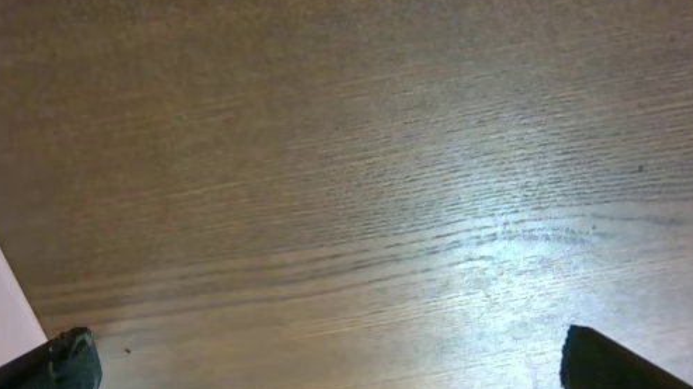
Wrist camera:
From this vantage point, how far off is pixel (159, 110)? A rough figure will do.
around 19 cm
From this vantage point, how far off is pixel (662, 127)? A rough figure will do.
around 22 cm
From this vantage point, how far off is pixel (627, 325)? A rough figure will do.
around 27 cm
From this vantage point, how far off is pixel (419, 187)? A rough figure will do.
around 22 cm
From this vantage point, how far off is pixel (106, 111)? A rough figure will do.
around 18 cm
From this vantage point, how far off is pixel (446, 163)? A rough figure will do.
around 21 cm
